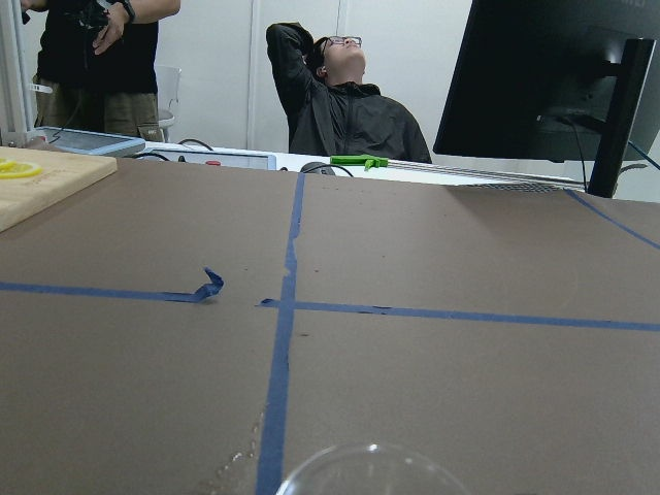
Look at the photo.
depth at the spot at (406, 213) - 0.556 metres
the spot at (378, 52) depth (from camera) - 2.447 metres
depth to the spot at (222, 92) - 2.470 metres
